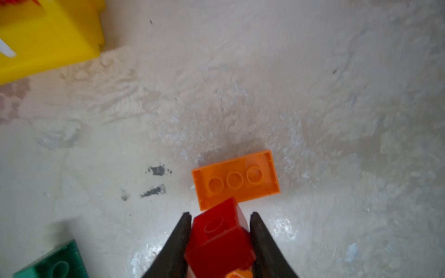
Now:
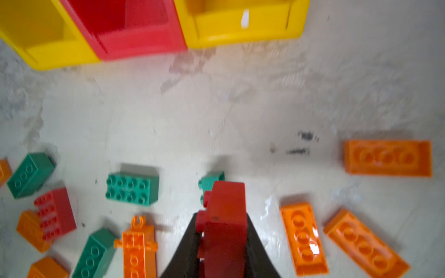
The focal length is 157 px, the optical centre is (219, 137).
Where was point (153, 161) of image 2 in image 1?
out of view
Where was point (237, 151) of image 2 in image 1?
[84, 209]
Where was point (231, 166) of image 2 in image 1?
[81, 231]
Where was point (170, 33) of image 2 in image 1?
out of view
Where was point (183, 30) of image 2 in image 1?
out of view
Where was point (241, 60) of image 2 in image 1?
[63, 92]
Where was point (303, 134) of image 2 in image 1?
[154, 169]
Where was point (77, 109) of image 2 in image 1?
out of view
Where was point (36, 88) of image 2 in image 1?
out of view
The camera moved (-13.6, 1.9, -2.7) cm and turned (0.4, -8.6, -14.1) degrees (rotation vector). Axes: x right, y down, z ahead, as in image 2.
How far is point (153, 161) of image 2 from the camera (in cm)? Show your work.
Match in image 1: out of view, so can't triangulate
Depth by eye ≈ 21.4 cm
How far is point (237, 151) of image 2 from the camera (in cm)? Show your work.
Match in image 1: (84, 209)
Lens distortion: small
With the camera's turn undone = (84, 209) rotated by (-0.4, 8.6, 14.1) degrees = (109, 174)
Disparity in x = 109 - 237 = -128 px
Pixels from centre = 109 - 219 = -110 px
Depth = (focal length · move right - pixels from centre · move ahead) / disparity = (157 · (-13.6) - (-110) · (-2.7)) / (-128) = (-2135.2 - 297) / (-128) = -2432.2 / (-128) = 19.0 cm
